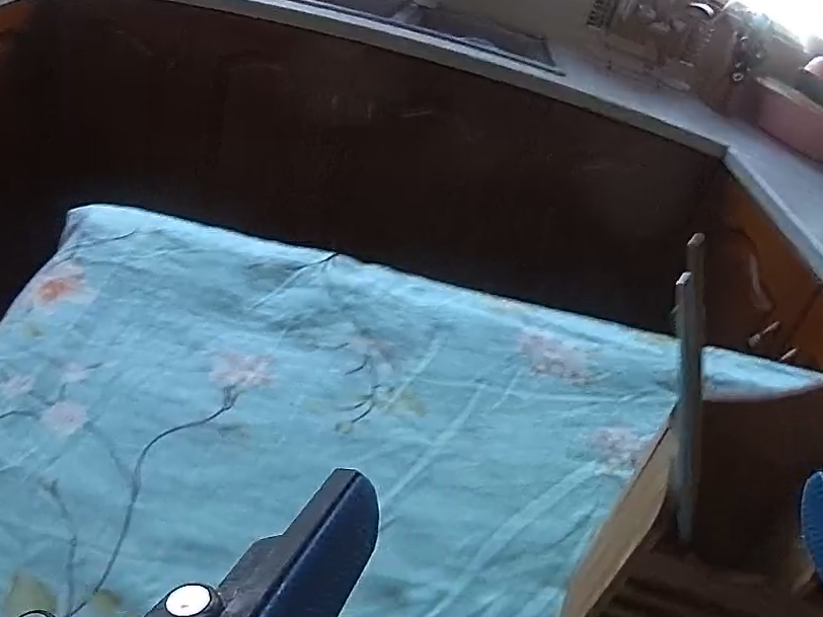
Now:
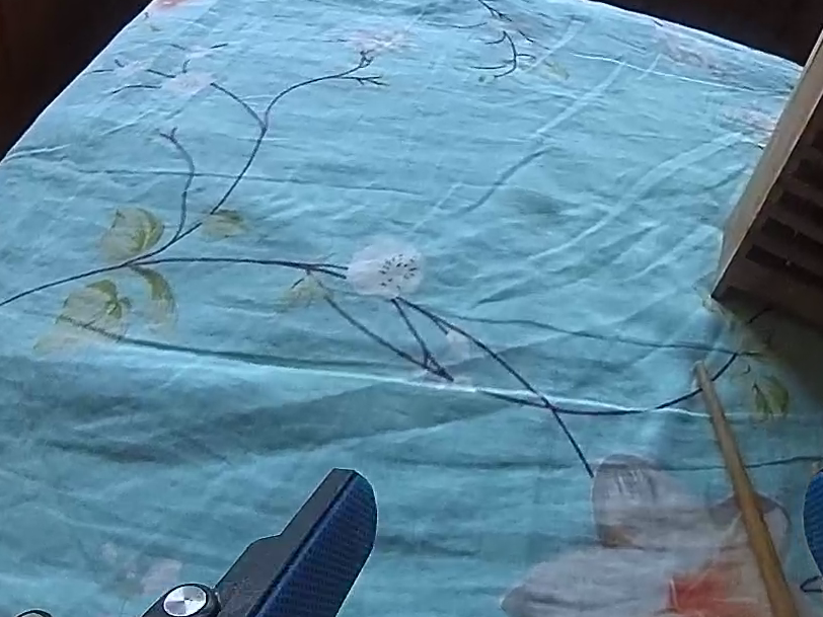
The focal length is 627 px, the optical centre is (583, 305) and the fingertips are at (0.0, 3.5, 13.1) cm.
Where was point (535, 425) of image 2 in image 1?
out of view
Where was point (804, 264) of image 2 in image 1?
out of view
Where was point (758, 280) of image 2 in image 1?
out of view
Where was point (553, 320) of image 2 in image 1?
out of view
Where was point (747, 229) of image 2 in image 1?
out of view
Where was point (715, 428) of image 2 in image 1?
out of view
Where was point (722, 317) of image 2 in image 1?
out of view
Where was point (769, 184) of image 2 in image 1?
[597, 591]
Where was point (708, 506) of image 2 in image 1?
out of view
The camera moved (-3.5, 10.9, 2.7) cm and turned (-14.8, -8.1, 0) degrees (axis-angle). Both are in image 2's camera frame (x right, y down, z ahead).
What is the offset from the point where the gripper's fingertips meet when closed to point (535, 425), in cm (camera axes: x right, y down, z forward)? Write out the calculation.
Match in image 1: out of view, so can't triangulate
Depth: about 20.9 cm
Right of the camera = (x - centre x) * depth / focal length = (535 - 583) * 20.9 / 627 = -1.6 cm
Down from the camera = (y - centre y) * depth / focal length = (425 - 305) * 20.9 / 627 = 4.0 cm
Offset = (right, down, depth) - fingertips = (-1.6, 4.0, 20.9) - (0.0, 3.5, 13.1) = (-1.6, 0.5, 7.8) cm
Between the fingers? no
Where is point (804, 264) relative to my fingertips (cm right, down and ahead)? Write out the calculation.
Match in image 1: out of view, so can't triangulate
Depth: about 25.4 cm
Right of the camera: about 9.4 cm
Down from the camera: about -1.7 cm
Offset = (right, down, depth) - fingertips = (9.4, -1.7, 25.4) - (0.0, 3.5, 13.1) = (9.4, -5.2, 12.3) cm
Between the fingers? no
